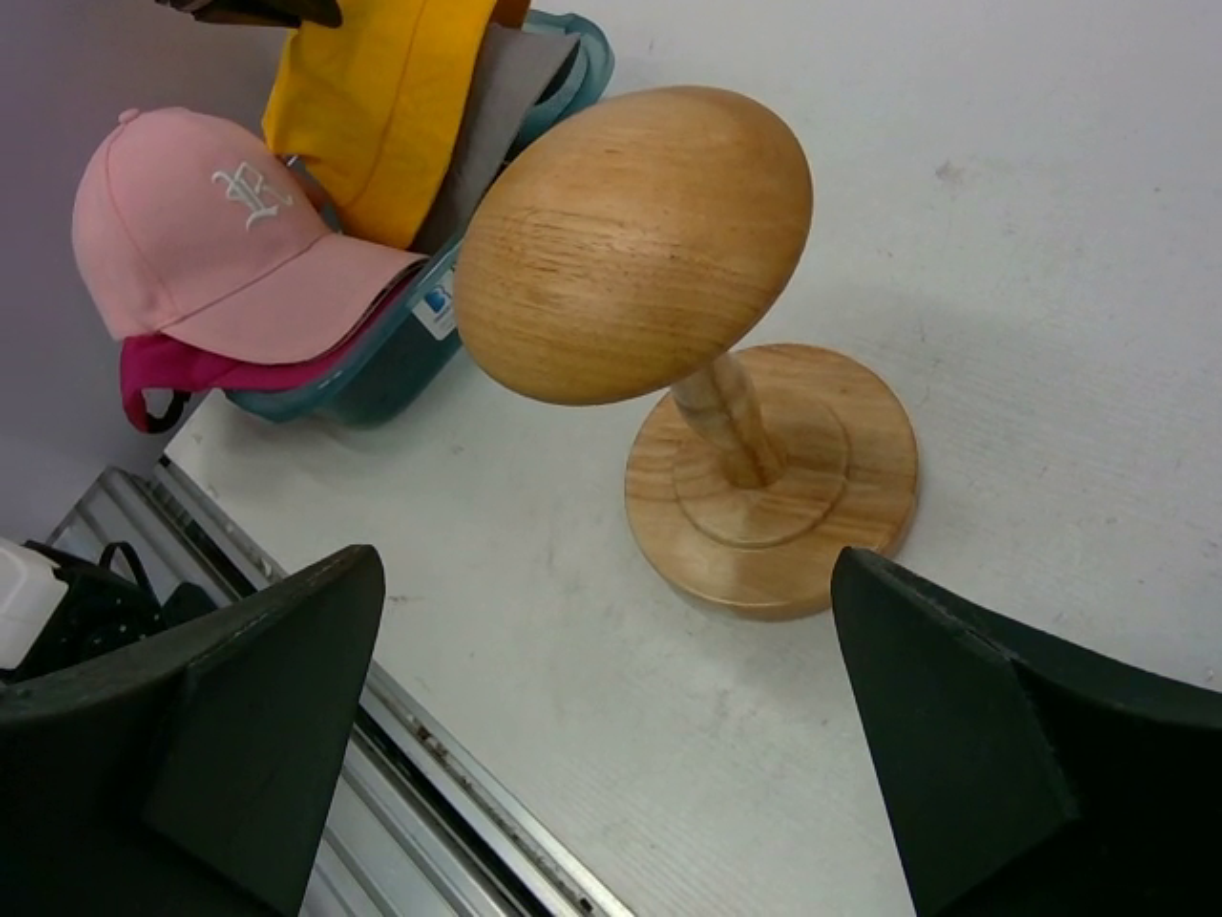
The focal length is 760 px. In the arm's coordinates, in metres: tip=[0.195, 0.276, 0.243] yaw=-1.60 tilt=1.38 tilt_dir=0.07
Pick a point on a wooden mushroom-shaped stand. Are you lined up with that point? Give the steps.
Wooden mushroom-shaped stand: pixel (638, 239)
Spot straight below the gripper: (823, 725)
Gap right in the picture ≈ 0.004 m
Gap up in the picture ≈ 0.097 m
Picture right, in the arm's axes = (cos(yaw), sin(yaw)) = (cos(-1.60), sin(-1.60)) = (-0.029, -1.000)
Picture up, in the arm's axes = (-sin(yaw), cos(yaw)) = (1.000, -0.029)
Move = gap right × picture right + gap up × picture up = 0.004 × (-0.029, -1.000) + 0.097 × (1.000, -0.029) = (0.097, -0.007) m
New position = tip + move = (0.195, 0.276) + (0.097, -0.007) = (0.292, 0.269) m
Length of the move = √(0.097² + (-0.007)²) = 0.097 m
Lined up (within 0.02 m)? 0.097 ≥ 0.02, so no
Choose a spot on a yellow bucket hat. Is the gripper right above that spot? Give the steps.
Yellow bucket hat: pixel (367, 104)
Spot straight below the gripper: (823, 725)
Gap right in the picture ≈ -0.213 m
Gap up in the picture ≈ 0.371 m
Picture right, in the arm's axes = (cos(yaw), sin(yaw)) = (cos(-1.60), sin(-1.60)) = (-0.029, -1.000)
Picture up, in the arm's axes = (-sin(yaw), cos(yaw)) = (1.000, -0.029)
Move = gap right × picture right + gap up × picture up = -0.213 × (-0.029, -1.000) + 0.371 × (1.000, -0.029) = (0.377, 0.202) m
New position = tip + move = (0.195, 0.276) + (0.377, 0.202) = (0.572, 0.478) m
Length of the move = √(0.377² + 0.202²) = 0.428 m
Lined up (within 0.02 m)? 0.428 ≥ 0.02, so no
